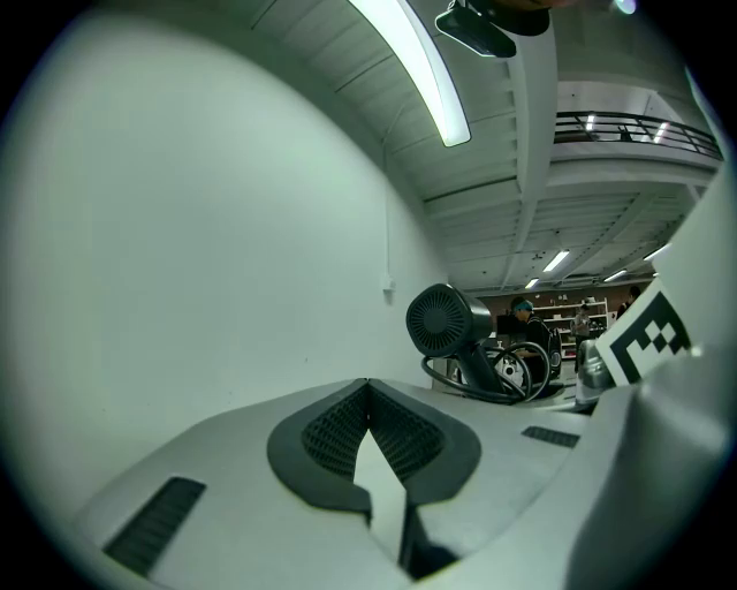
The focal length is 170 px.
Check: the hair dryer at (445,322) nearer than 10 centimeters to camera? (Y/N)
N
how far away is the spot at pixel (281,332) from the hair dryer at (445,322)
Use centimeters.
48.3 centimeters or so.
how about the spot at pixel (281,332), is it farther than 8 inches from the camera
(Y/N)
Y
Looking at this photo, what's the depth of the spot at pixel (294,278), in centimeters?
Approximately 54.3 centimeters.
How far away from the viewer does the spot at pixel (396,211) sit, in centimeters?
I'd estimate 125.9 centimeters.
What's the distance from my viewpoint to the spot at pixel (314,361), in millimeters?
576 millimeters.
